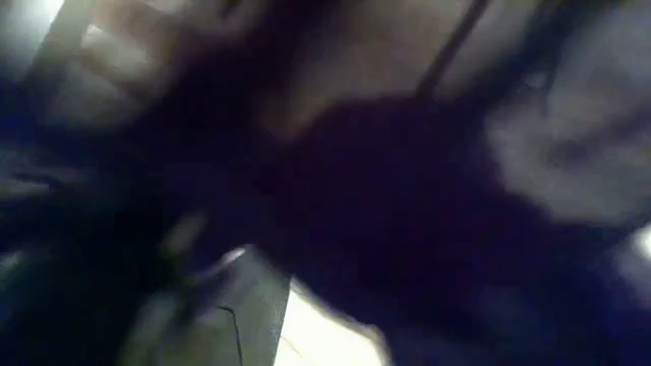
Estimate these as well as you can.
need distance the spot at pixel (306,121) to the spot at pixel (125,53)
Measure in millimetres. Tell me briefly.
It's about 225 millimetres.
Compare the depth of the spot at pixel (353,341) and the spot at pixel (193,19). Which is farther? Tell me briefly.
I'd go with the spot at pixel (193,19).
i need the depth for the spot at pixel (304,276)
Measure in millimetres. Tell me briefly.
Close to 240 millimetres.
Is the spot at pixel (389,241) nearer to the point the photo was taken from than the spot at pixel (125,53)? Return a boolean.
true
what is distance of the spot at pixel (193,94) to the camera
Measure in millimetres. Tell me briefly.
Depth: 297 millimetres.
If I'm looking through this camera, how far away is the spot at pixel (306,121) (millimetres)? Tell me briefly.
Roughly 255 millimetres.
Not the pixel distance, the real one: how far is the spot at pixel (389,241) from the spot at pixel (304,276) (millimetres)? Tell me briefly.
Looks like 67 millimetres.
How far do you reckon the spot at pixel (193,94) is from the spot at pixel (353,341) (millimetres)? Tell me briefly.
approx 246 millimetres
